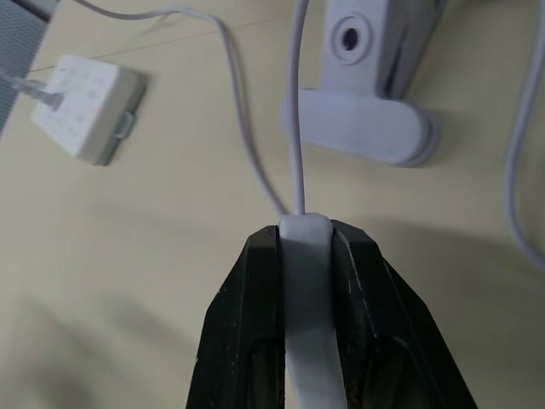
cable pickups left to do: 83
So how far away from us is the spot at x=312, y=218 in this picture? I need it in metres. 0.087
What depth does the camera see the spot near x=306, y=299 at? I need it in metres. 0.081
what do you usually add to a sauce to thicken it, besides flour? cornstarch mixed with water
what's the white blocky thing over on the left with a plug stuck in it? it looks like a power strip.
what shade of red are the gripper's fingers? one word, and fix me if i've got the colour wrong black
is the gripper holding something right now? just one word yes
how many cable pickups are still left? 83 pickups
